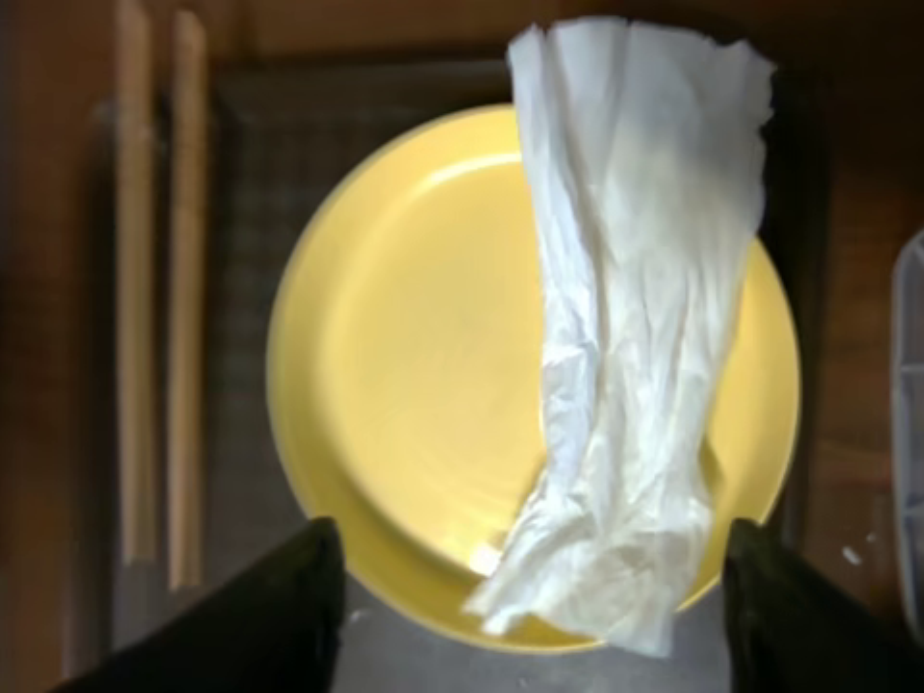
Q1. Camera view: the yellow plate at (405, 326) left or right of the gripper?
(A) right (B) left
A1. B

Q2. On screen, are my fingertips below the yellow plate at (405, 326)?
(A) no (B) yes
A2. B

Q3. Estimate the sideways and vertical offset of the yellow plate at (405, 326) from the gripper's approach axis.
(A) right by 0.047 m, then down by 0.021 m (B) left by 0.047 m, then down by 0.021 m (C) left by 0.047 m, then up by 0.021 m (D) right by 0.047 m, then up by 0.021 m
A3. B

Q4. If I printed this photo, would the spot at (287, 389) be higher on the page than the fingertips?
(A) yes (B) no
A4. A

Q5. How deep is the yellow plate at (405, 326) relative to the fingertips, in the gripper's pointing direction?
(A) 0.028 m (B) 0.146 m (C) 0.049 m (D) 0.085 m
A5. B

